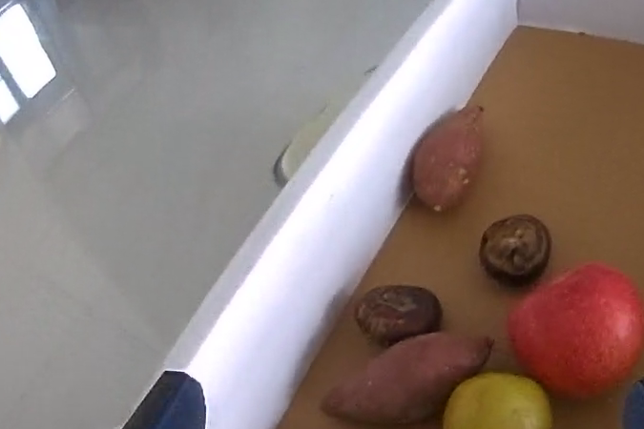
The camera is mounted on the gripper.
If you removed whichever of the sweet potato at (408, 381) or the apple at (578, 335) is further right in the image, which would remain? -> the sweet potato
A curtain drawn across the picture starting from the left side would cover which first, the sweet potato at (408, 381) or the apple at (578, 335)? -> the sweet potato
